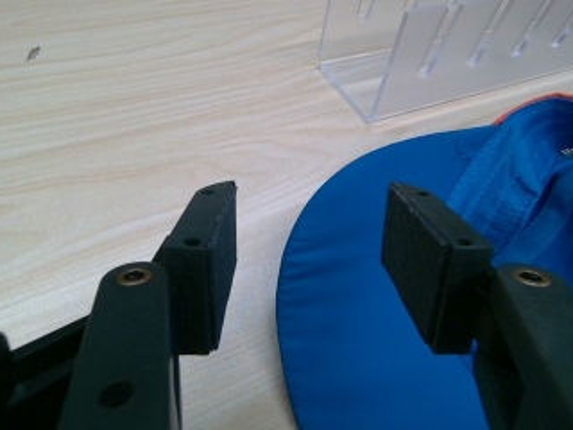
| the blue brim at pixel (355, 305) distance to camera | 0.154 m. |
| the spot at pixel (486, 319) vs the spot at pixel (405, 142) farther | The spot at pixel (405, 142). |
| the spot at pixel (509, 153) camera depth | 0.169 m. |
